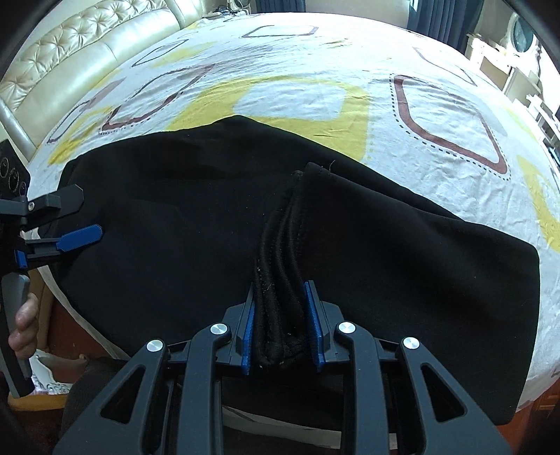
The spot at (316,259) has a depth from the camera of 12.9 centimeters.
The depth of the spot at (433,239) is 11.7 centimeters.
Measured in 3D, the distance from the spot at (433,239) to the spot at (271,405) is 14.7 centimeters.
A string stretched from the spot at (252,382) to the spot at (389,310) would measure 9.2 centimeters.
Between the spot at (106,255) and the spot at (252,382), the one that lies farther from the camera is the spot at (106,255).
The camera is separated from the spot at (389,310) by 11.2 centimeters.
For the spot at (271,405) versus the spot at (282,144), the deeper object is the spot at (282,144).
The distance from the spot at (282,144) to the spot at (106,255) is 19.0 centimeters.
